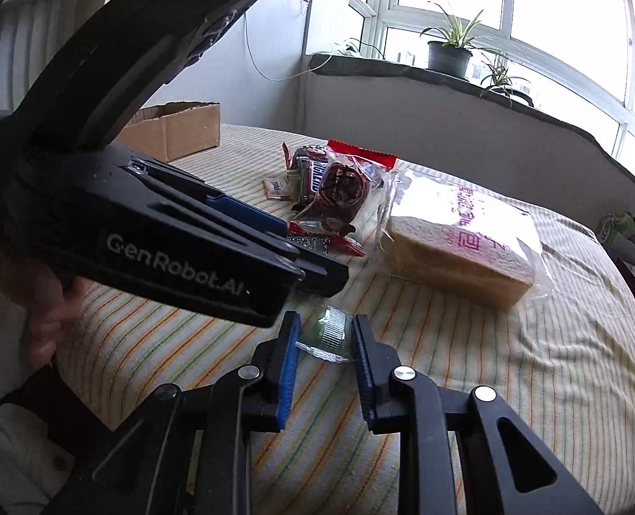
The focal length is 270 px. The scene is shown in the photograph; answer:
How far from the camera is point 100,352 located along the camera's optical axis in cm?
9.5

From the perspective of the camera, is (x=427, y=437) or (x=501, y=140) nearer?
(x=427, y=437)

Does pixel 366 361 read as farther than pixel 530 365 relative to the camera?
No

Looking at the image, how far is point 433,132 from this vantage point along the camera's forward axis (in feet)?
2.176

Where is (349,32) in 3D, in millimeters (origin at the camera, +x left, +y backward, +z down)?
(-154, -1002, -1125)

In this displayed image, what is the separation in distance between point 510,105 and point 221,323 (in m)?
0.819

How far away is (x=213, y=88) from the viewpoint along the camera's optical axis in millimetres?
499

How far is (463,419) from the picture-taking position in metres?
0.061

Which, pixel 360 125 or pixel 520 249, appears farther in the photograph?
pixel 360 125

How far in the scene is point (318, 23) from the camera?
0.671 meters

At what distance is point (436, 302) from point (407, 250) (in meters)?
0.039

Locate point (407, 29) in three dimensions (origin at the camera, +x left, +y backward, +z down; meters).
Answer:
(-0.488, -1.026, -1.243)

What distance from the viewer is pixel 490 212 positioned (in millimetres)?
145

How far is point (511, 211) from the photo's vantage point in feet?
0.490

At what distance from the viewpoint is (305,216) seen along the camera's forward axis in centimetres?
18.2

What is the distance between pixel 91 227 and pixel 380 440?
0.364 feet

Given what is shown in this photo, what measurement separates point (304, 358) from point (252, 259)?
67mm

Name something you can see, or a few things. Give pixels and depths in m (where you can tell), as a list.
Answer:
- brown cardboard box (180, 127): 0.276 m
- small clear-wrapped green candy (330, 331)
